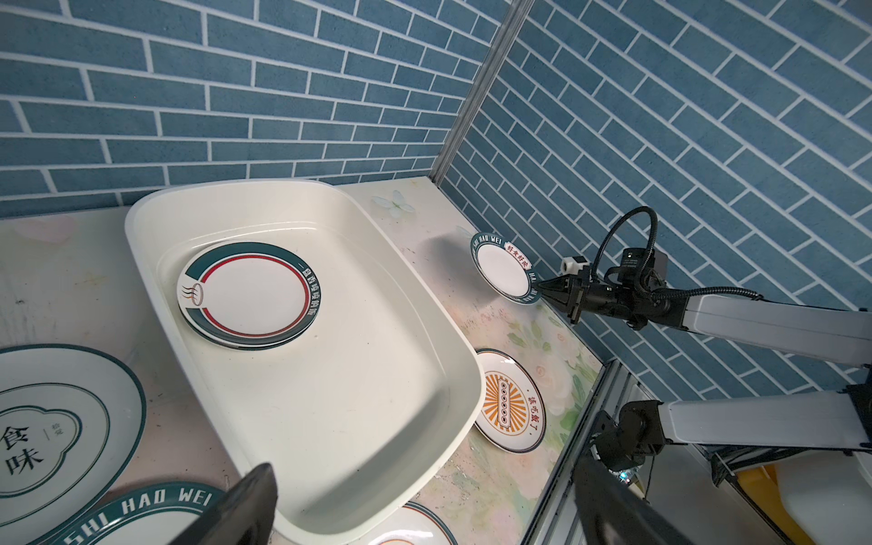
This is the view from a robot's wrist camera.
Measured at the fingertips, my distance to the plate at <71, 396> is forty-two centimetres.
